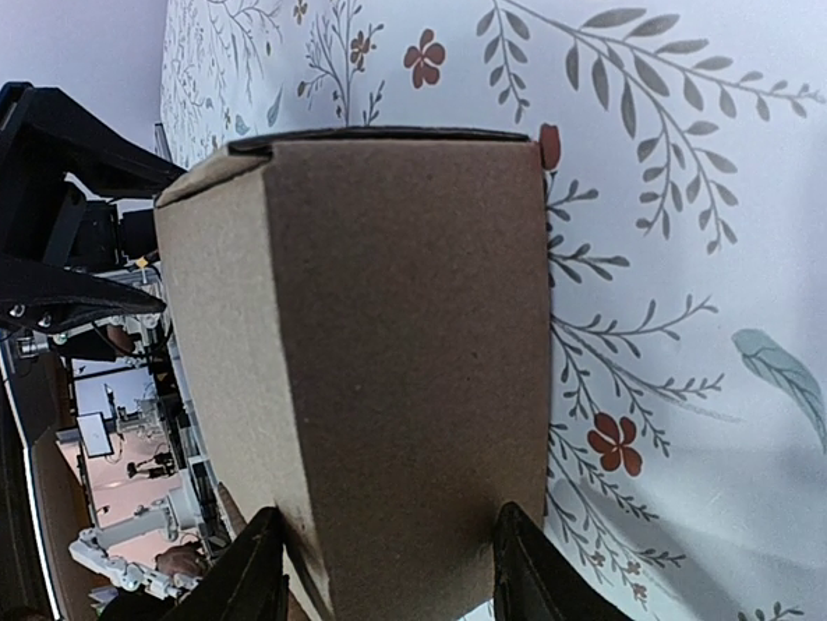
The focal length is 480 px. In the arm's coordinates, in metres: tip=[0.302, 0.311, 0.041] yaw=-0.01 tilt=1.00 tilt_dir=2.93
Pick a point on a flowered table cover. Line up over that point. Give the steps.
Flowered table cover: pixel (677, 63)
Going straight down, the gripper lands at: (388, 528)
Offset right in the image ≈ 0.033 m
Offset up in the image ≈ 0.092 m
Image right, in the arm's axes = (cos(yaw), sin(yaw)) = (cos(-0.01), sin(-0.01)) = (1.000, -0.010)
Image up, in the arm's axes = (-sin(yaw), cos(yaw)) = (0.010, 1.000)
Move = offset right · image right + offset up · image up = 0.033 · (1.000, -0.010) + 0.092 · (0.010, 1.000) = (0.034, 0.092) m
Target = tip + move = (0.302, 0.311) + (0.034, 0.092) = (0.336, 0.403) m
Distance to move = √(0.034² + 0.092²) = 0.098 m
Lined up before the move (within 0.02 m)? 0.098 ≥ 0.02, so no
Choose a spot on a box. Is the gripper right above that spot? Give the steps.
Box: pixel (357, 272)
Going straight down, the gripper lands at: (388, 528)
Offset right in the image ≈ 0.007 m, after correcting for the viewing angle (in raw pixels, the point is left of the landing spot)
Offset up in the image ≈ 0.059 m
Image right, in the arm's axes = (cos(yaw), sin(yaw)) = (cos(-0.01), sin(-0.01)) = (1.000, -0.010)
Image up, in the arm's axes = (-sin(yaw), cos(yaw)) = (0.010, 1.000)
Move = offset right · image right + offset up · image up = 0.007 · (1.000, -0.010) + 0.059 · (0.010, 1.000) = (0.008, 0.059) m
Target = tip + move = (0.302, 0.311) + (0.008, 0.059) = (0.310, 0.370) m
Distance to move = √(0.008² + 0.059²) = 0.060 m
Lined up (within 0.02 m)? 0.060 ≥ 0.02, so no
